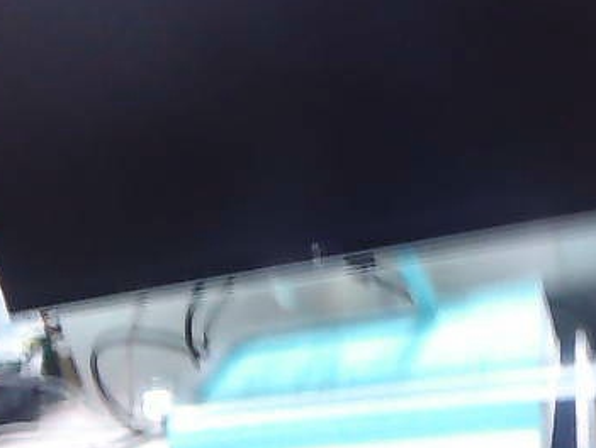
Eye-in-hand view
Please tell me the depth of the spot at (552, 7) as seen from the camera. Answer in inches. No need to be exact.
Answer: From the lens, the spot at (552, 7) is about 17 in away.
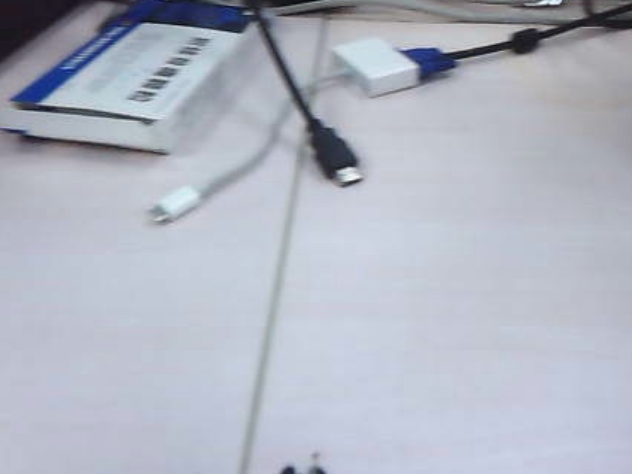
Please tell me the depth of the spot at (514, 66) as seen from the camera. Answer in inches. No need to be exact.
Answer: From the lens, the spot at (514, 66) is about 19 in away.
